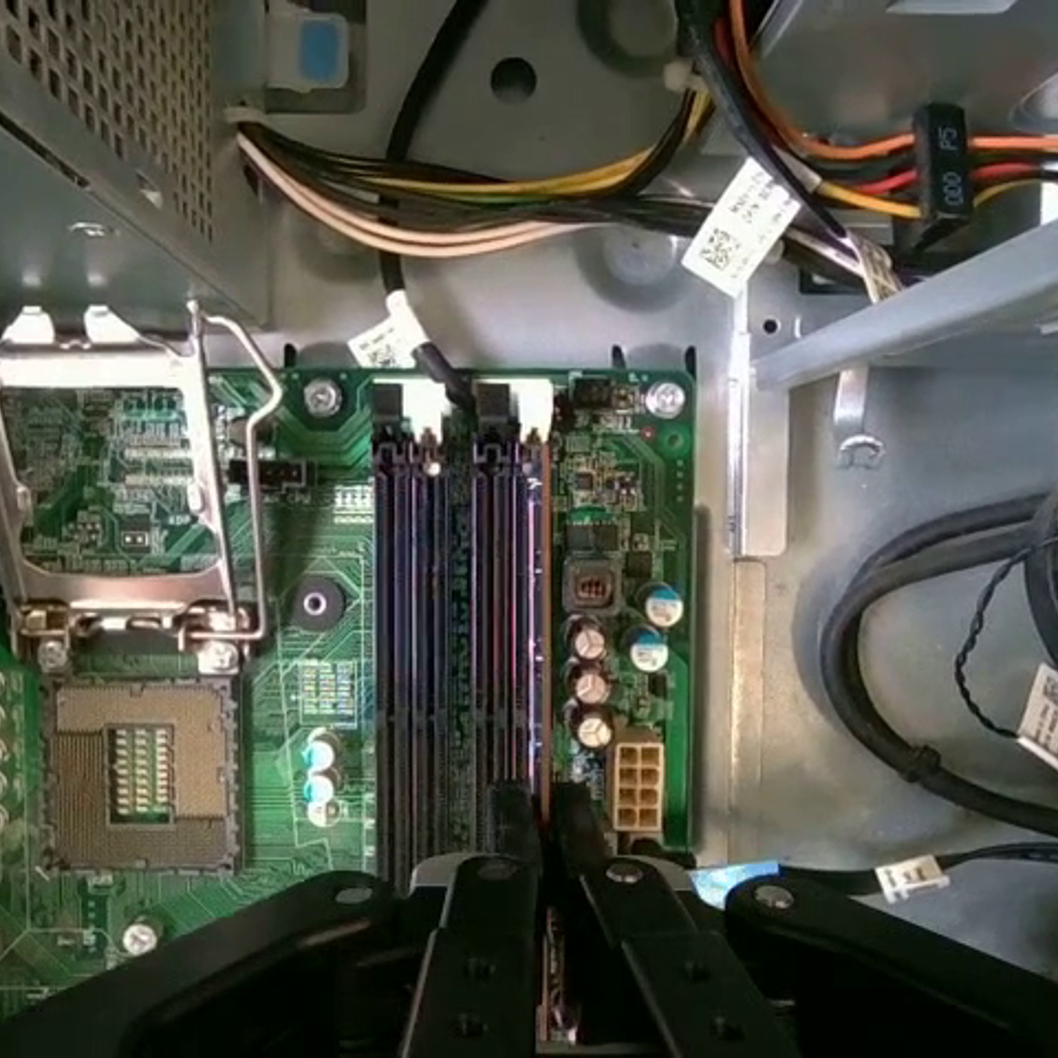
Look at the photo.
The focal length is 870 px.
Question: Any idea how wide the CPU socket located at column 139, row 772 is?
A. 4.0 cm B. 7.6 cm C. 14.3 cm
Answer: A. 4.0 cm

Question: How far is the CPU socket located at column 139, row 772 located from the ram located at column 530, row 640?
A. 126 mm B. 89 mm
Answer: B. 89 mm

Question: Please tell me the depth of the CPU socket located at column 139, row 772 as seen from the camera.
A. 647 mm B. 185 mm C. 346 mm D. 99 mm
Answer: B. 185 mm

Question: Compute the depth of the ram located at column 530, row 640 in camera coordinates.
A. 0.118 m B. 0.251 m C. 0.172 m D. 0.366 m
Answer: C. 0.172 m

